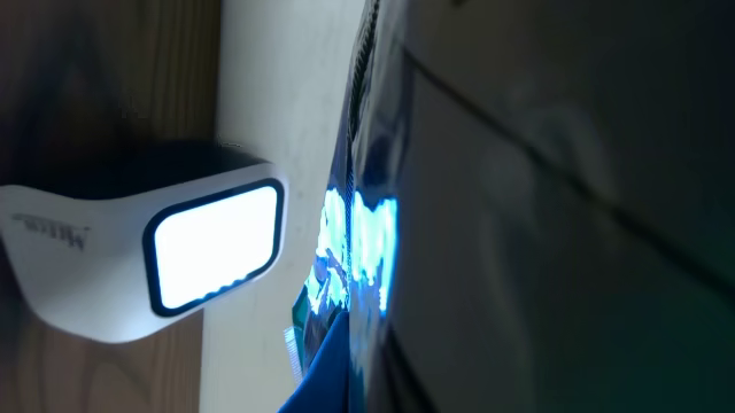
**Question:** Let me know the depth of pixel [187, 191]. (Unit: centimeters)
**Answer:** 19 centimeters

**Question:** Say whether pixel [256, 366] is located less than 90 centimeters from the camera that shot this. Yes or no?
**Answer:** Yes

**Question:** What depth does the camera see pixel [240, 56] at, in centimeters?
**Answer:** 26 centimeters

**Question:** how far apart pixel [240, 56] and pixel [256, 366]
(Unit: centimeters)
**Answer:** 29 centimeters

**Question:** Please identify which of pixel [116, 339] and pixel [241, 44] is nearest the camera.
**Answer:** Pixel [116, 339]

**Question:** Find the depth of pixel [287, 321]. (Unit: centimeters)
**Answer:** 33 centimeters

